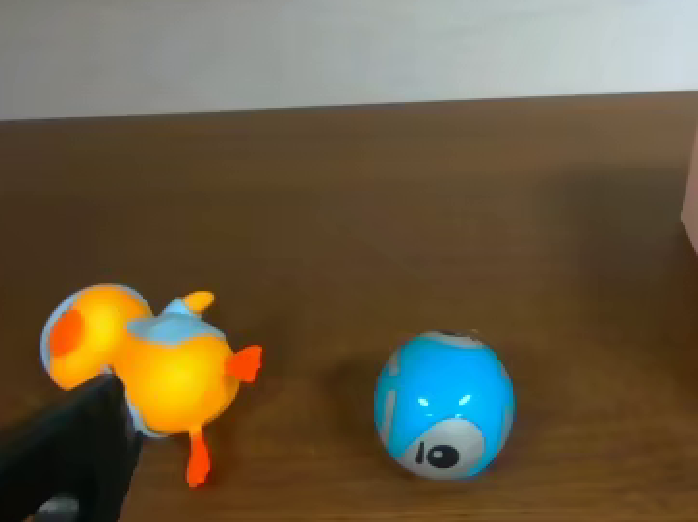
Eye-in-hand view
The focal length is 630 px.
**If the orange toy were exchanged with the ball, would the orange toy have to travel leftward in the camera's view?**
no

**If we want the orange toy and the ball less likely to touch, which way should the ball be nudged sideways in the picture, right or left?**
right

